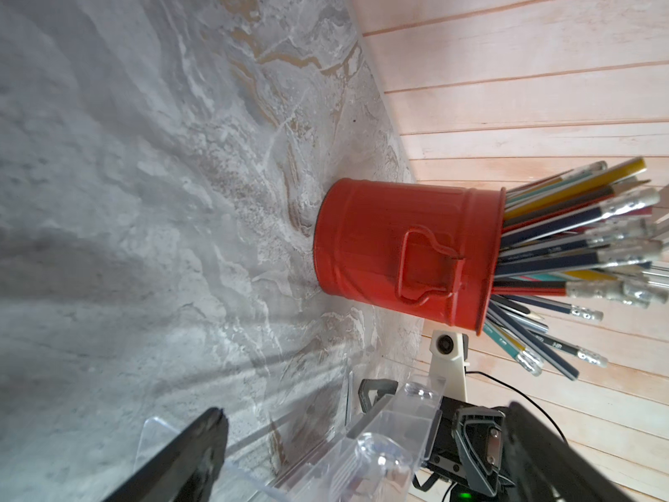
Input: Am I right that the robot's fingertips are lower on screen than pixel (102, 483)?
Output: No.
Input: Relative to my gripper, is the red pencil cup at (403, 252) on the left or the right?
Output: Right.
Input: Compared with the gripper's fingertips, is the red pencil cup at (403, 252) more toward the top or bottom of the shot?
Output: Top.
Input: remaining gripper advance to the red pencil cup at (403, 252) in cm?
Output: Approximately 8.6 cm.
